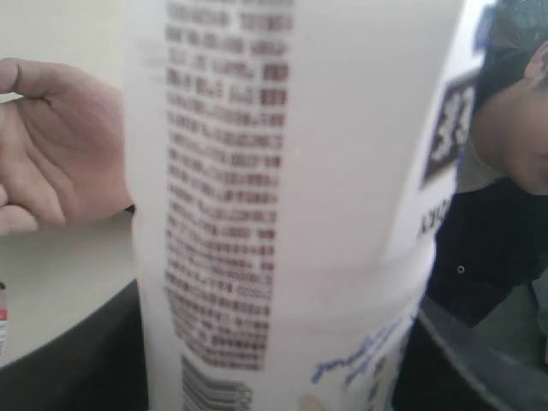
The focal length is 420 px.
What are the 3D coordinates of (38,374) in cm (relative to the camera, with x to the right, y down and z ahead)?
(-3.6, 2.9, 6.6)

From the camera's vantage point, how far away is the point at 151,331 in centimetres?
8.5

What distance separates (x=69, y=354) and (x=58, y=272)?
30.8cm

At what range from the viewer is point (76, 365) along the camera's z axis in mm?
70

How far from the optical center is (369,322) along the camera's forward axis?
72 mm

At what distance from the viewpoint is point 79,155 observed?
0.255 metres

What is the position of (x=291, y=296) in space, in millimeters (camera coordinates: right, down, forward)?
(3, 17, 65)

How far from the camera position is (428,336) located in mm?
84

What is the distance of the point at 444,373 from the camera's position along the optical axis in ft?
0.248

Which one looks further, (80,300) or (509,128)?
(509,128)

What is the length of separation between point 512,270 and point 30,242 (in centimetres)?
56.4

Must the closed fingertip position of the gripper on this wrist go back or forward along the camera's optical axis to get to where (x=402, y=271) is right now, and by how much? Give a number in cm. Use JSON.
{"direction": "back", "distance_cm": 4.9}

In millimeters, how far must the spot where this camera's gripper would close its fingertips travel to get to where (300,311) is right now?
55

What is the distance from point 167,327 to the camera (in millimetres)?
78

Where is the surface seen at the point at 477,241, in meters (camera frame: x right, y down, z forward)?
(0.275, 0.075, 0.570)

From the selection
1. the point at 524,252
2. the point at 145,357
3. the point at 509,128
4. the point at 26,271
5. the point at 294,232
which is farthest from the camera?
the point at 524,252

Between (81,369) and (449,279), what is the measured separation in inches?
24.04

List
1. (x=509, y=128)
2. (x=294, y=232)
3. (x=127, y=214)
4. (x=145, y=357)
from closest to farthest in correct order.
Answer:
(x=294, y=232) → (x=145, y=357) → (x=127, y=214) → (x=509, y=128)

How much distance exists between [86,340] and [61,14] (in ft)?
1.366

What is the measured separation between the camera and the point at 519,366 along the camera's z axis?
7.3 cm

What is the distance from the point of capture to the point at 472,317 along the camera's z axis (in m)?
0.618

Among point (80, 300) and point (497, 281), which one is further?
point (497, 281)

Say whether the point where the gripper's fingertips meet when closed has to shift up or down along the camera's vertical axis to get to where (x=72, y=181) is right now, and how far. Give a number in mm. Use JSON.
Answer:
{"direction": "up", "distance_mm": 34}

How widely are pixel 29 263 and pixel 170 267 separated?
1.028ft

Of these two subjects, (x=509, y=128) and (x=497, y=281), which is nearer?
(x=509, y=128)

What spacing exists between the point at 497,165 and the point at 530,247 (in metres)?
0.120

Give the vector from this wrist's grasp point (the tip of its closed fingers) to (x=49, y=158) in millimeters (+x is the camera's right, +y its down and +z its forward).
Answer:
(-133, -48, 131)
